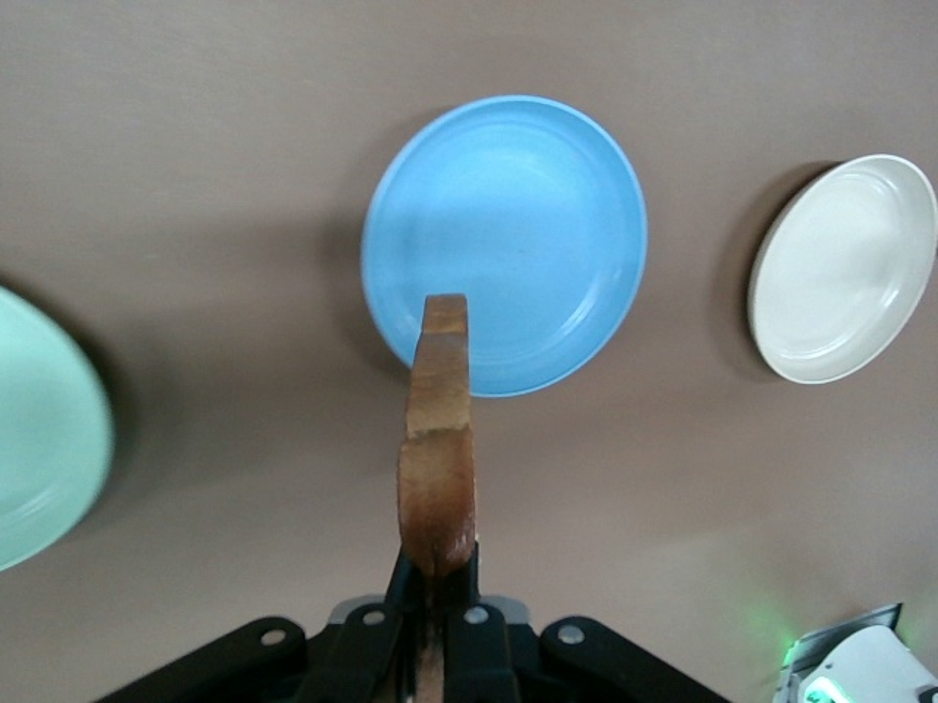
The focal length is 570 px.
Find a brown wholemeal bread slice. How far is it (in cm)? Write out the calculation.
Position in the image: (437, 438)
Edge pixels: (403, 437), (472, 437)
Span in the image = 472 − 403 = 69 px
Physical span ≈ 1.5 cm
Depth = focal length × physical span / span in the image = 570 × 1.5 / 69 = 12.4 cm
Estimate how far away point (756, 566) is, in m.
0.63
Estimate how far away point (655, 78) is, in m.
0.39
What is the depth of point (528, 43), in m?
0.35
